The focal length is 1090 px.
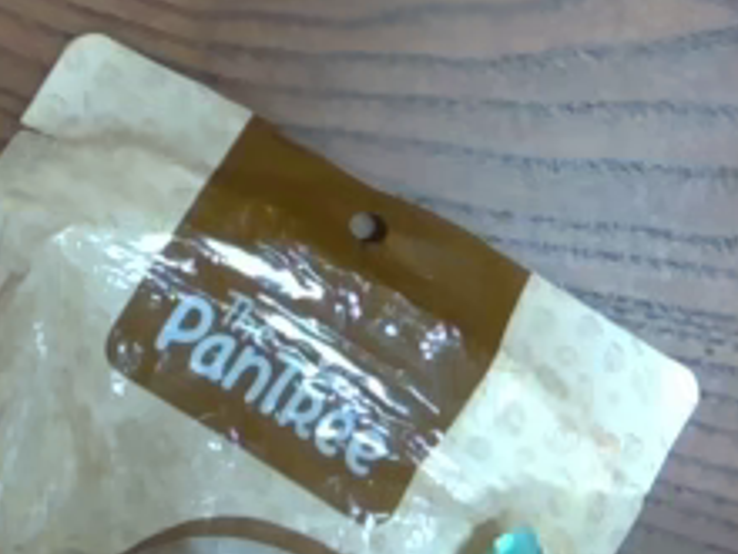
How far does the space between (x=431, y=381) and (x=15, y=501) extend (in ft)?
0.288

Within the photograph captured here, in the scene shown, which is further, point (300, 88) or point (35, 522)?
point (300, 88)

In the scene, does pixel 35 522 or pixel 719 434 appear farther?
pixel 719 434

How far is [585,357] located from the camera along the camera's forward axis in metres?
0.247

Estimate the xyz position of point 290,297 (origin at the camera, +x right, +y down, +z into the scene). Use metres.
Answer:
(-0.017, 0.004, 0.227)

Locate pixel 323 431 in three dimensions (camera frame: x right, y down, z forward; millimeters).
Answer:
(-10, 32, 229)

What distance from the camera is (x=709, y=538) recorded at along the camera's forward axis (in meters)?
0.256

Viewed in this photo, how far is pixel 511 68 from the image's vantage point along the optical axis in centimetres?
24.9

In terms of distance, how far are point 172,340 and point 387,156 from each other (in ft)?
0.210

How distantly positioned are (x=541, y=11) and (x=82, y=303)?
0.118m

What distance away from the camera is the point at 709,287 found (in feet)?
0.833

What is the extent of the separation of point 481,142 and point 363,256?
0.128ft

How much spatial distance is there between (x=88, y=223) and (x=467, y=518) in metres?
0.098

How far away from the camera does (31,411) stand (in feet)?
0.687

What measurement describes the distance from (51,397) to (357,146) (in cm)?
8.7

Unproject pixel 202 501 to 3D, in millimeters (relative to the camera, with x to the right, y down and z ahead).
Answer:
(-34, 46, 224)

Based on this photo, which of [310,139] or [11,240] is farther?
[310,139]

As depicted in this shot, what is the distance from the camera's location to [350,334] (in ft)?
0.755

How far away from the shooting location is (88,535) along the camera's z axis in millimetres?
214

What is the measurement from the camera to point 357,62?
246 millimetres

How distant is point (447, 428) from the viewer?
23.4cm
